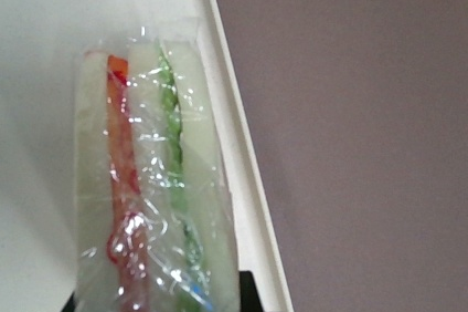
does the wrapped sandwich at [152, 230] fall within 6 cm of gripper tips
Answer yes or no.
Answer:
yes
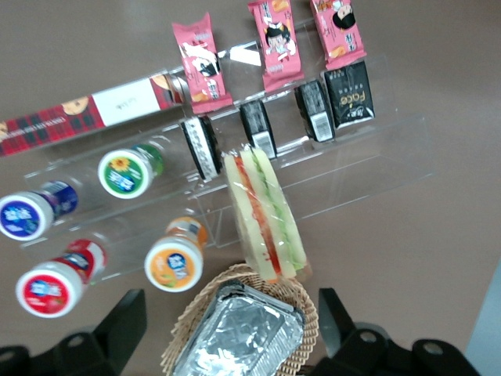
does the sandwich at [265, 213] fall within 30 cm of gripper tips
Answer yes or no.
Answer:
yes
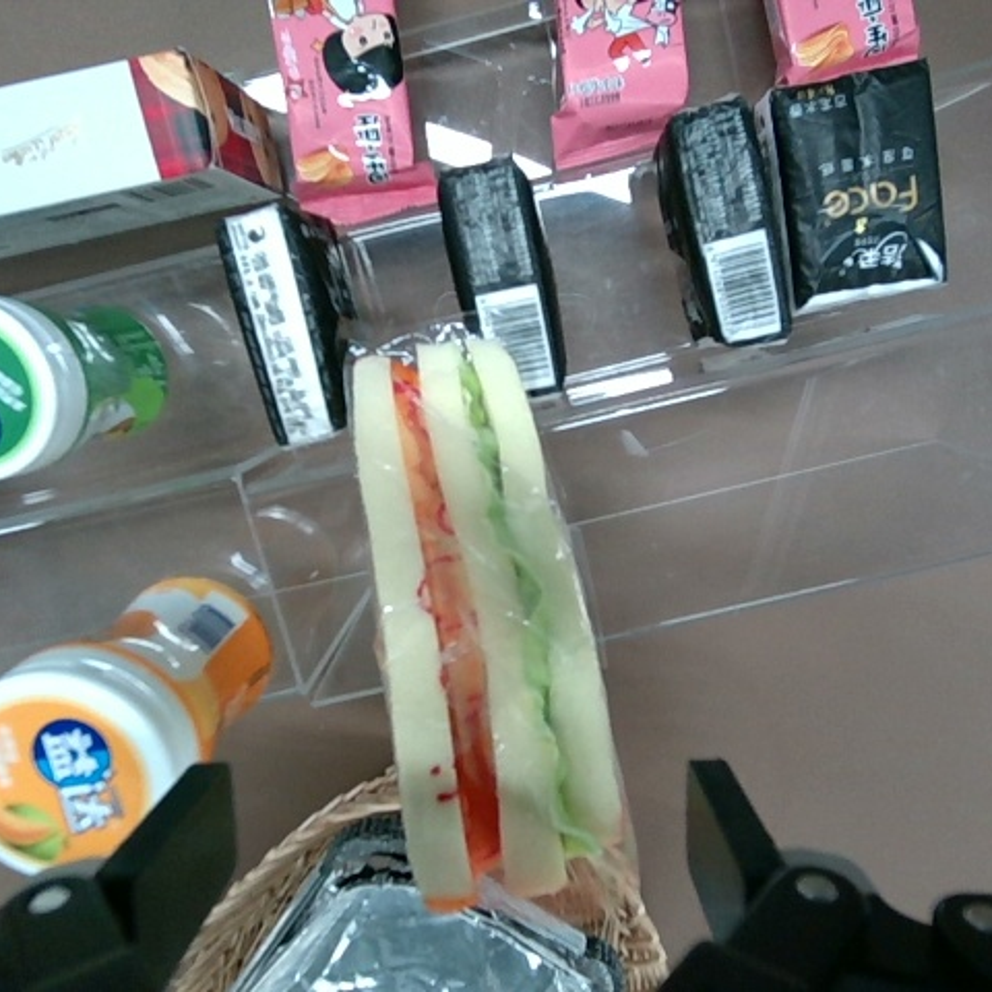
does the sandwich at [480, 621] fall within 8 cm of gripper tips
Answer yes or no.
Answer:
yes
